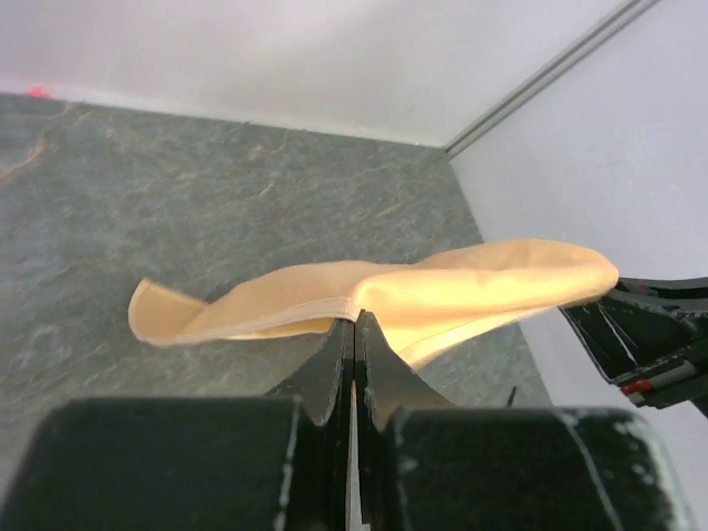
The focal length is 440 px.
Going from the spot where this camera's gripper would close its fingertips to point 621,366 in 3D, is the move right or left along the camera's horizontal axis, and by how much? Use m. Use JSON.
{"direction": "right", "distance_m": 0.180}

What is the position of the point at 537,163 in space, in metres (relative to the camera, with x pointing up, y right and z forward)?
(0.212, 0.359, 0.877)

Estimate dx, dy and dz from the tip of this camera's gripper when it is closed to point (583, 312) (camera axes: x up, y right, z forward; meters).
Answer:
(-0.013, 0.158, 0.153)

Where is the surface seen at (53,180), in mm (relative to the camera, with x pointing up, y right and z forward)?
(95, -336, 471)

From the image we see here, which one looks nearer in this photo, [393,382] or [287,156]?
[393,382]

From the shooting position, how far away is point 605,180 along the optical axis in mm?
786

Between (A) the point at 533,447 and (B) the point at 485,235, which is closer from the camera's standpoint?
(A) the point at 533,447

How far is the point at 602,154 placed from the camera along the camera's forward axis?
0.79 metres

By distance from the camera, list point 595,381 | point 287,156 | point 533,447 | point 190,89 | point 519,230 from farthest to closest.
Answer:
1. point 519,230
2. point 595,381
3. point 287,156
4. point 190,89
5. point 533,447

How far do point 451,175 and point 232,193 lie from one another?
53.6 cm

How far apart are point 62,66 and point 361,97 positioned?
422 mm

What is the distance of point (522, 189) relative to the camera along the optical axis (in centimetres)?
90.3

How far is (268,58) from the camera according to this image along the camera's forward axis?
0.58 metres

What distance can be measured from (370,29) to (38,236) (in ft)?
1.57

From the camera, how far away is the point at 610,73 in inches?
30.05

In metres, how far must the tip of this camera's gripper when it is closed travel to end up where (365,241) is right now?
0.58

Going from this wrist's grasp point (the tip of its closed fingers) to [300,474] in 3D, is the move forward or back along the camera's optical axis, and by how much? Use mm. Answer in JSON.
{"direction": "back", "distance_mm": 109}

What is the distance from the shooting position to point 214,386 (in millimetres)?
488

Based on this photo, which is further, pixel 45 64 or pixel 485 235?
pixel 485 235

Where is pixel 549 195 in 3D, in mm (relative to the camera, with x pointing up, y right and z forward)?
(144, 378, 863)

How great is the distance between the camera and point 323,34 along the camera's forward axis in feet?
1.88

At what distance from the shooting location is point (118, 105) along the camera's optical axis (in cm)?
55.2

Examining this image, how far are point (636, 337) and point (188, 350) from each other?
0.43 m

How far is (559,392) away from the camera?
34.29 inches

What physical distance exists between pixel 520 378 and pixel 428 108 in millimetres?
547

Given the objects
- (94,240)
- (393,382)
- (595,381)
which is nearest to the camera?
(393,382)

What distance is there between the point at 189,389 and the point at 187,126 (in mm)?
359
